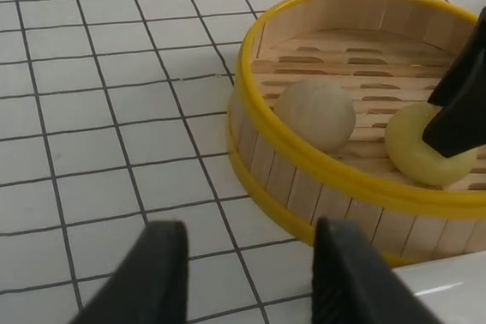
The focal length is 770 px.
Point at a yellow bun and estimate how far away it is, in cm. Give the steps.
Position in the image: (418, 161)
Endpoints: (395, 113), (457, 181)
Size in the image = √((457 - 395)² + (181 - 113)²) = 92 px
True size ≈ 5.4 cm
Depth = focal length · true size / size in the image = 770 · 5.4 / 92 = 45.2 cm
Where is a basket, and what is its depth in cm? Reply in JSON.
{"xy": [373, 37], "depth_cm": 59.8}
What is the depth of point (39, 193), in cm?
47.6
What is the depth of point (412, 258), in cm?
45.2
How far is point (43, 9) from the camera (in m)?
0.627
